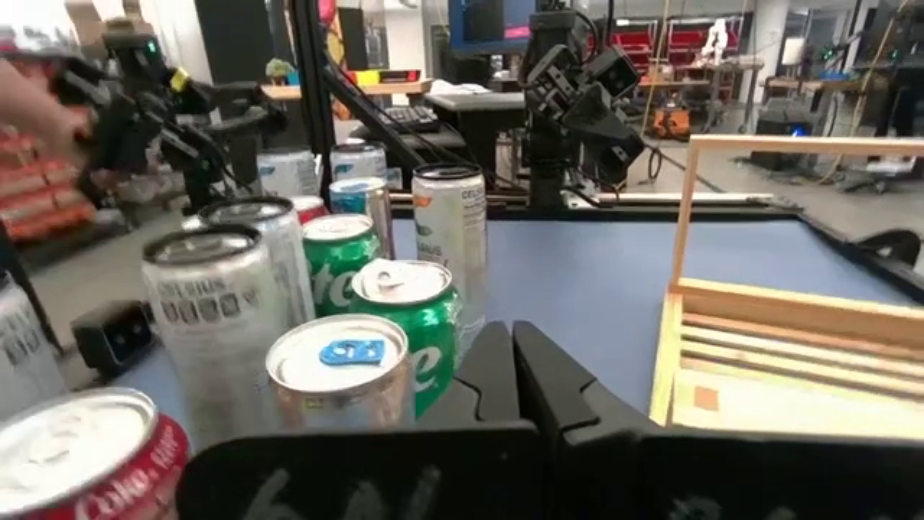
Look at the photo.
Input: Is the silver can at x=212, y=289 less than 10 centimetres away from the gripper tips or not? True or false?
Output: False
Input: How far is the green can at x=406, y=293 in front of your fingers, counting only the gripper's forward direction?
Output: ~12.6 centimetres
Input: What's the approach distance from the fingertips to the canned beverage at x=338, y=363?
Output: ~5.1 centimetres
Input: How much should the claw move across and up or down to aim at the canned beverage at x=338, y=363?
Output: Left: 5.9 centimetres, down: 3.9 centimetres
Input: Is the green can at x=406, y=293 left or right of the robot hand?
Output: Left
